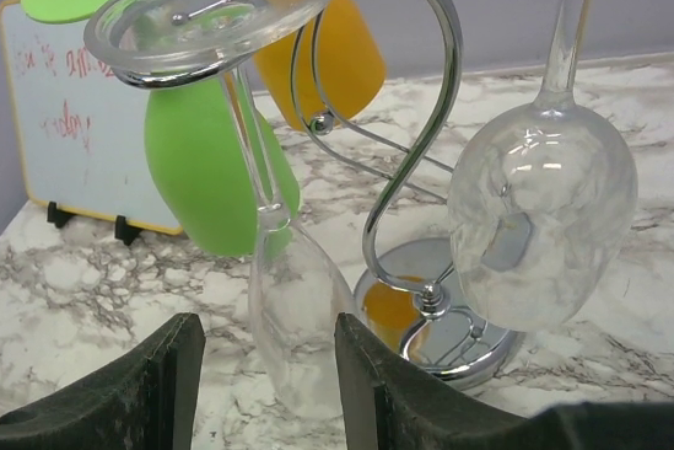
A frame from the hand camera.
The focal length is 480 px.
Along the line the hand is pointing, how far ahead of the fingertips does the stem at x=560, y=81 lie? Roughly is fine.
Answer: 7 centimeters
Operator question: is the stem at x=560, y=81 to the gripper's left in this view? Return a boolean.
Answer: False
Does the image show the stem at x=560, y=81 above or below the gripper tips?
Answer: Above
